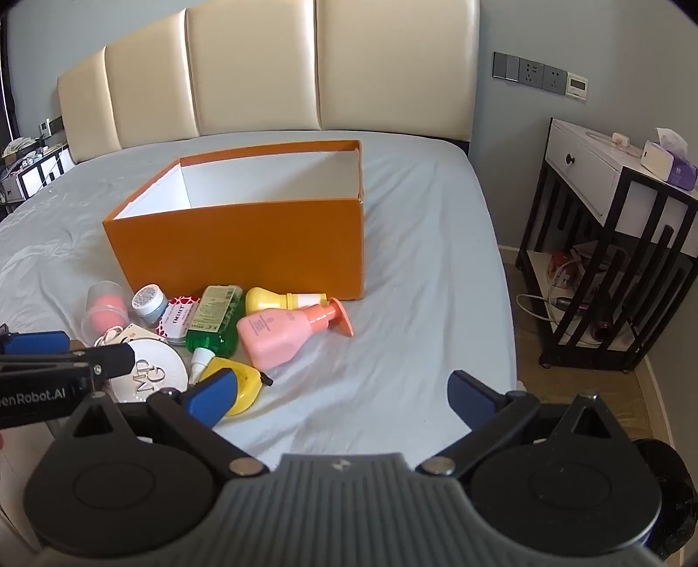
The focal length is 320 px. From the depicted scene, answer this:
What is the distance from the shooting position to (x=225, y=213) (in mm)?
286

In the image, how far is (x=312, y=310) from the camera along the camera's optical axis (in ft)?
1.009

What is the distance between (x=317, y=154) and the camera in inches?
17.61

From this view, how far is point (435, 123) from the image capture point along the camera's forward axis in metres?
0.824

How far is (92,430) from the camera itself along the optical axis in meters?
0.063

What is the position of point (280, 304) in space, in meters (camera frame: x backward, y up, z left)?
(-0.319, -0.011, 0.061)

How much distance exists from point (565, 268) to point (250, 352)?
0.976 meters

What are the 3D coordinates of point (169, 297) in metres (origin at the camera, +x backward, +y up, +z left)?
(-0.361, -0.005, 0.211)

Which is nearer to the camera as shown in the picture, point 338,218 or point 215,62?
point 338,218

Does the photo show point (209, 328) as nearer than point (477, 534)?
No

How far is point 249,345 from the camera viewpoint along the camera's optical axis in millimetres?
268

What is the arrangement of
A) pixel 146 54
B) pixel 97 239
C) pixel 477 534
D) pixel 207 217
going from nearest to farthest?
pixel 477 534, pixel 207 217, pixel 97 239, pixel 146 54

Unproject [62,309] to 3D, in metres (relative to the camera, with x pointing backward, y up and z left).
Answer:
(-0.363, -0.025, 0.425)

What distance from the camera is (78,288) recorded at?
1.307ft

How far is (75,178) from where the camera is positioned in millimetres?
923

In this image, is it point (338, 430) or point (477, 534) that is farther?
point (338, 430)

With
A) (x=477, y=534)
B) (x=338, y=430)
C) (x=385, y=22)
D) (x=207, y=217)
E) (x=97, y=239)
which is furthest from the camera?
(x=385, y=22)

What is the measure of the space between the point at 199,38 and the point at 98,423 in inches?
46.64

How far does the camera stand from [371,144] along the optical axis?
79.6 centimetres

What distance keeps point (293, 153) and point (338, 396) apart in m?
0.349

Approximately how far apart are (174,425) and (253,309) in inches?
9.79

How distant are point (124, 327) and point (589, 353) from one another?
1.039m

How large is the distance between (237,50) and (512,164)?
0.940 meters
